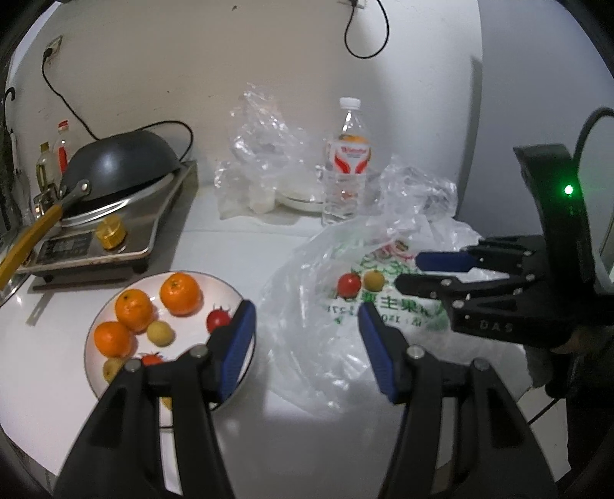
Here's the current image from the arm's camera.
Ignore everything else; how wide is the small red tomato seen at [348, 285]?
0.027m
